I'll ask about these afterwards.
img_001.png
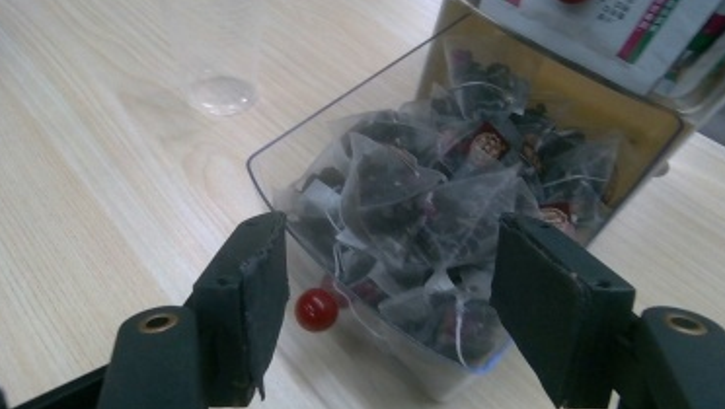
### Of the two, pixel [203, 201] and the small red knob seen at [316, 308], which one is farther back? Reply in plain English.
The more distant is pixel [203, 201].

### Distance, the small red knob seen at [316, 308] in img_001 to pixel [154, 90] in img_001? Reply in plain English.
Straight line: 0.214 m.

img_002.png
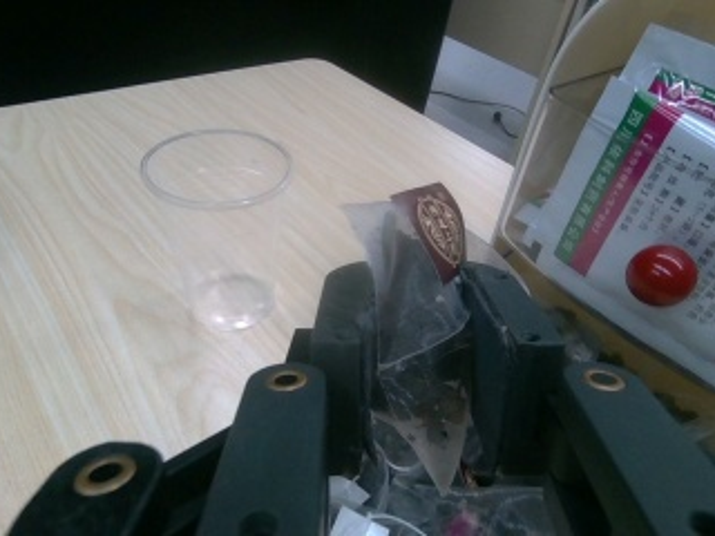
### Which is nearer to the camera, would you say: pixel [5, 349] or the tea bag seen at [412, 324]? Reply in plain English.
The tea bag seen at [412, 324] is closer to the camera.

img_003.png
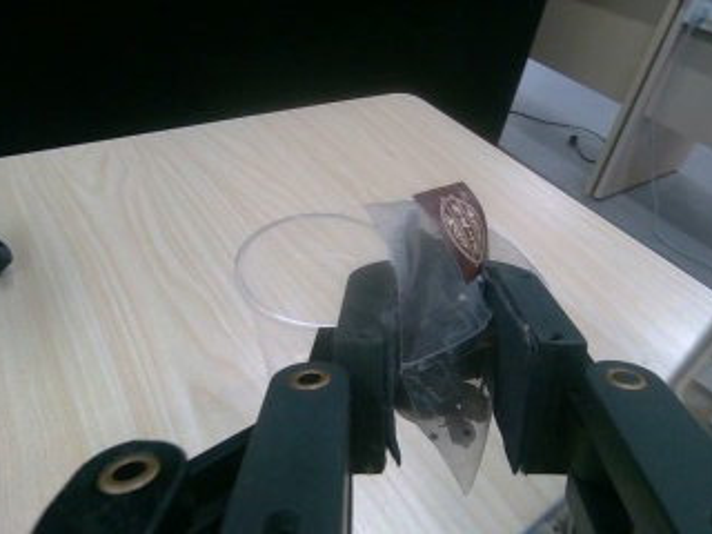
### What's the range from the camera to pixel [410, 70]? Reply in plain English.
Roughly 1.015 m.

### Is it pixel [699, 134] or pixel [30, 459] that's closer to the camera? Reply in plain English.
That's pixel [30, 459].

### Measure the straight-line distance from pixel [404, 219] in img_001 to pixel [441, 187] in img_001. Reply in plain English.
Estimated: 0.027 m.

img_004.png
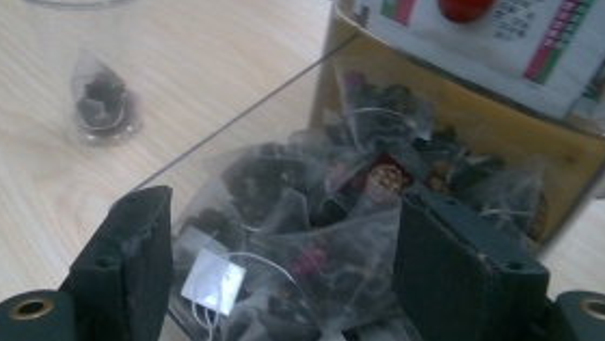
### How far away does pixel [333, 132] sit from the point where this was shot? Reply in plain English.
Its depth is about 0.223 m.

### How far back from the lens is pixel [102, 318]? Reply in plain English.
I'd say 0.066 m.

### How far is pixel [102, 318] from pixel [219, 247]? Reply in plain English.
I get 0.120 m.

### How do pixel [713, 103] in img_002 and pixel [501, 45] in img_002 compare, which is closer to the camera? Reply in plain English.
Pixel [713, 103] in img_002 is closer to the camera.

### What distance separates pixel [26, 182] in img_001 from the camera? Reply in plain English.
Pixel [26, 182] in img_001 sits about 0.224 m away.

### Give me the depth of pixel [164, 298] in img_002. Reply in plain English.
About 0.290 m from the camera.

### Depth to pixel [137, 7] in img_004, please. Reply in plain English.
The depth is 0.235 m.

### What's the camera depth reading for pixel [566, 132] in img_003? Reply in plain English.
That's 2.001 m.

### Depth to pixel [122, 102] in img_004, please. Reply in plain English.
0.266 m, roughly.

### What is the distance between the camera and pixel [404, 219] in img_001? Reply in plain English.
The depth is 0.168 m.

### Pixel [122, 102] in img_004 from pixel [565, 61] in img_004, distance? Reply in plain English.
Approximately 0.215 m.

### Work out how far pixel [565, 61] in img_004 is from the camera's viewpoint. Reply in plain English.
Roughly 0.159 m from the viewpoint.

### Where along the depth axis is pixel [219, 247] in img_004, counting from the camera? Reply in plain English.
It's 0.185 m away.

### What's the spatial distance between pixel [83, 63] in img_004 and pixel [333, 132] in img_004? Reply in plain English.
0.135 m or so.

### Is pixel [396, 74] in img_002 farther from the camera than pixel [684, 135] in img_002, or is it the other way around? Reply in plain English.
That's pixel [396, 74] in img_002.

